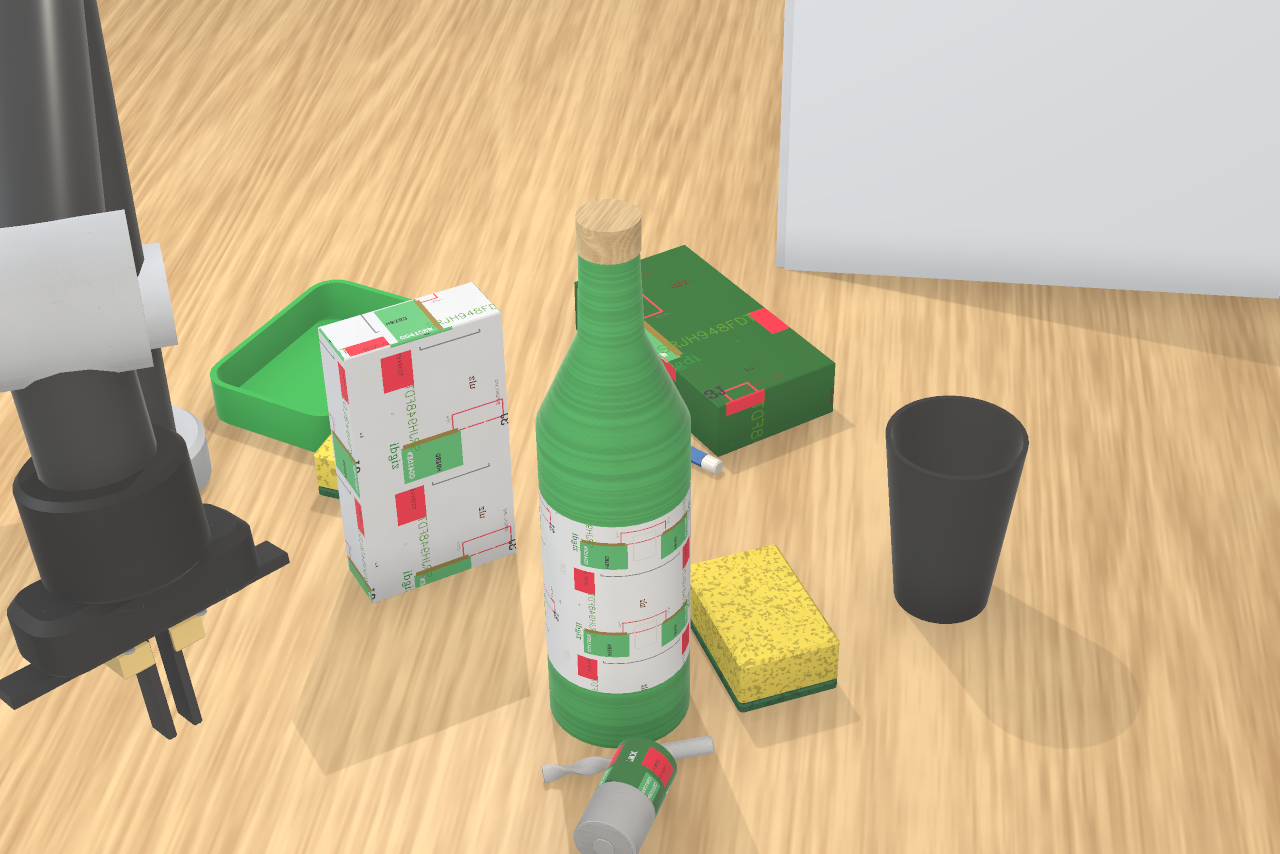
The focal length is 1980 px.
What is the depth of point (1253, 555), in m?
1.164
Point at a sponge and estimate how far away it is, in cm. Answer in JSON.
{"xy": [761, 629], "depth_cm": 106.4}
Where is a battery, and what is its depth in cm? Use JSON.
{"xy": [626, 799], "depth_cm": 97.0}
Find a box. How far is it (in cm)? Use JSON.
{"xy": [729, 354], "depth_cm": 127.0}
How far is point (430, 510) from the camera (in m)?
1.122
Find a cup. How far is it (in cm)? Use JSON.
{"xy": [948, 509], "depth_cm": 105.9}
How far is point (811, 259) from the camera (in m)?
1.421
